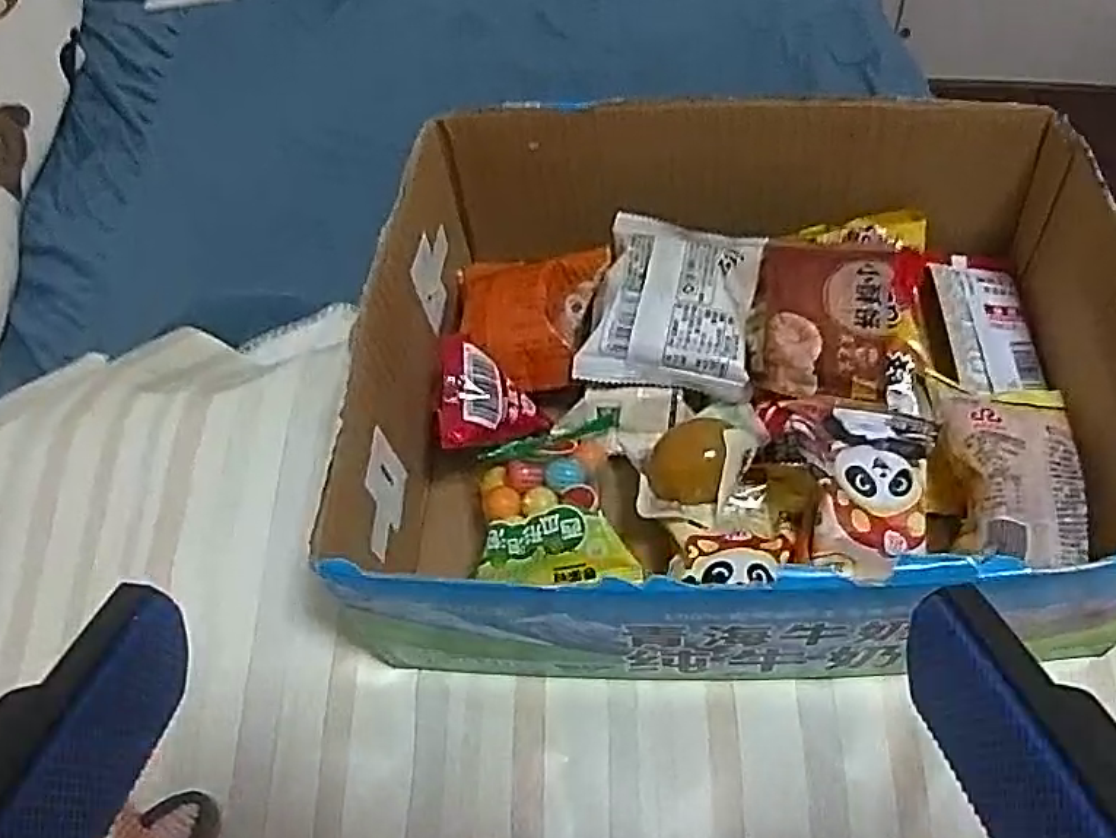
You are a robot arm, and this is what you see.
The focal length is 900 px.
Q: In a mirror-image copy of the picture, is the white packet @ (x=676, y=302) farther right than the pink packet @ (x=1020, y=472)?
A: yes
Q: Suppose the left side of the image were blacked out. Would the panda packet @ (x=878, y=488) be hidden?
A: no
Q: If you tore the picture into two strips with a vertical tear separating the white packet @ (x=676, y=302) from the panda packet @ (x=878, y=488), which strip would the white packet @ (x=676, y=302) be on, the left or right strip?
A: left
